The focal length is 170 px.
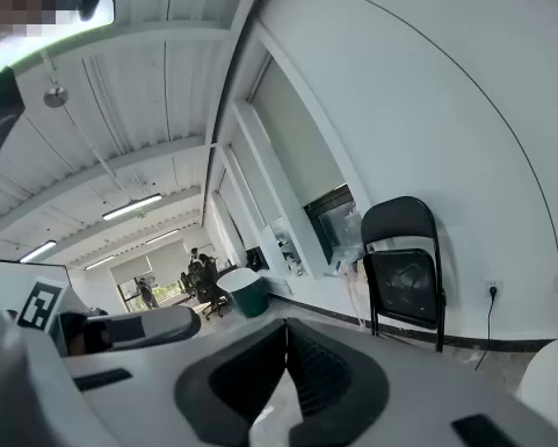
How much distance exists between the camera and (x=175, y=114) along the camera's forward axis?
6.211 feet

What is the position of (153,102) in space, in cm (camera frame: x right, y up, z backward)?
(-143.2, 139.1, -155.9)

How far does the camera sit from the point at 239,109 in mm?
1764

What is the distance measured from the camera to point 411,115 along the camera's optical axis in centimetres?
59.2

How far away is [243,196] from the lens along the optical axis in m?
2.531

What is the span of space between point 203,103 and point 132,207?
2254 mm

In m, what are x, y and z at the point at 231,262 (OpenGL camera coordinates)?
(-1.290, -1.058, -4.588)

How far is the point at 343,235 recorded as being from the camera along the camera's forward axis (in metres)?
1.651

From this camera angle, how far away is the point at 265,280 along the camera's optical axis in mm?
2973

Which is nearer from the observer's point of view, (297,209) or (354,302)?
(354,302)

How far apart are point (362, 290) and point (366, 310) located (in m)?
0.188

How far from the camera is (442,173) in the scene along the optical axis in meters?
0.572

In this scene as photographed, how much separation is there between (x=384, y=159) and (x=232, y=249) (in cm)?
384.2

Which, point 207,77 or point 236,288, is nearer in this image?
point 207,77

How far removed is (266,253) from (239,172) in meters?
1.279

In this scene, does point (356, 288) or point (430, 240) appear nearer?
point (430, 240)

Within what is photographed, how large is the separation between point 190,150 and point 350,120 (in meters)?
2.460

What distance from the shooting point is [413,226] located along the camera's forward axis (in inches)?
26.56

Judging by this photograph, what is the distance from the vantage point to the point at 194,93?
173.1cm

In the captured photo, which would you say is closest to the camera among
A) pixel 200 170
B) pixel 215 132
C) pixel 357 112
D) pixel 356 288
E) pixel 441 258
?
pixel 441 258

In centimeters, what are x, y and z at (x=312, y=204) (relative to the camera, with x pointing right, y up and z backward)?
(33.3, 18.6, -171.8)

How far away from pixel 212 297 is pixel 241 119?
3.177m

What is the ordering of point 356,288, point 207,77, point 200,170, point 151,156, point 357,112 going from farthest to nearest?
point 200,170, point 151,156, point 207,77, point 356,288, point 357,112
